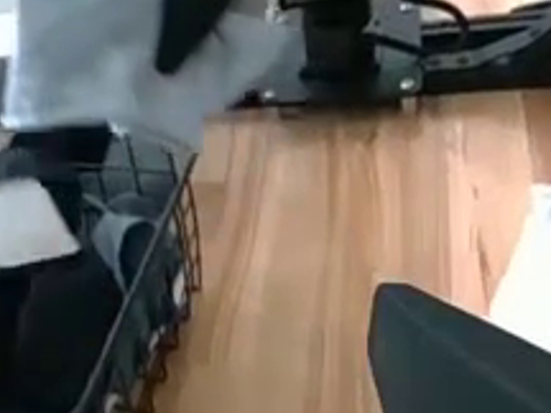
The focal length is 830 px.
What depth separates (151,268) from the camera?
48.7cm

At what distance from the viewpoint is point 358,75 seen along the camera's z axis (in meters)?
0.71

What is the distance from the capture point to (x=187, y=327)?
0.58m

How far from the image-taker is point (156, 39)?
0.31 m

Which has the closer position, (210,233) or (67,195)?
(67,195)

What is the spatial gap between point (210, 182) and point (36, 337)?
0.26m

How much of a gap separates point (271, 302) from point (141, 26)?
0.31 metres

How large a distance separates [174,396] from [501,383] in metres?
0.48

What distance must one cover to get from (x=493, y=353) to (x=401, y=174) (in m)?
0.57

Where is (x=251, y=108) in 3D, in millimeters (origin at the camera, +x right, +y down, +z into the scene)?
(-24, -87, 738)

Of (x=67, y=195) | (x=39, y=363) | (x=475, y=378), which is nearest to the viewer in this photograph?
(x=475, y=378)

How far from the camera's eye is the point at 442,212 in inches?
24.48

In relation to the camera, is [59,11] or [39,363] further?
[39,363]

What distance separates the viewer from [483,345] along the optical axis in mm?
91

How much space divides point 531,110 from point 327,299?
0.767 feet

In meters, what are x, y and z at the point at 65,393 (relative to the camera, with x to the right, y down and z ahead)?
(-0.117, 0.105, 0.450)

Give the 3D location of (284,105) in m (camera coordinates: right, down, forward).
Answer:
(0.004, -0.086, 0.716)

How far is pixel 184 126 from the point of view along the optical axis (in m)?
0.33

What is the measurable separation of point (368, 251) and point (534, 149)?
0.15 m

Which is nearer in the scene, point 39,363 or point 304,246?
point 39,363

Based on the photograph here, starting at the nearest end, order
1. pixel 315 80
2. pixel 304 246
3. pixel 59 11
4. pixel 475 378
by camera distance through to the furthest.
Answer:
pixel 475 378, pixel 59 11, pixel 304 246, pixel 315 80

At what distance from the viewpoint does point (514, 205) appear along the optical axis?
2.031 feet

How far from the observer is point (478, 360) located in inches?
3.46
